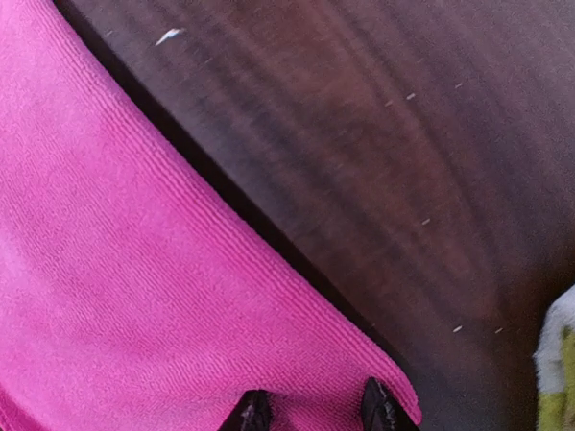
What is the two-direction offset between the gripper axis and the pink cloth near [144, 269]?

You'd move 5.1 cm to the left and 4.1 cm up.

